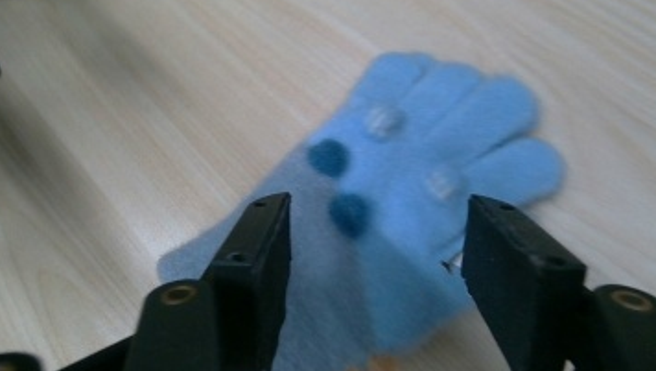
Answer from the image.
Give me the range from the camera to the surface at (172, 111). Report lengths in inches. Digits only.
6.9

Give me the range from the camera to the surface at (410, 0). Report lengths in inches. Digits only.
6.7

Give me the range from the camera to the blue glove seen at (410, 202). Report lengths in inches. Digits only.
5.2

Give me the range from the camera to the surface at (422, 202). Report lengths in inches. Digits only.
5.2

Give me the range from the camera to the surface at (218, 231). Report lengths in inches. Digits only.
6.0

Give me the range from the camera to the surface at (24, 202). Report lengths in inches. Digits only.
6.9

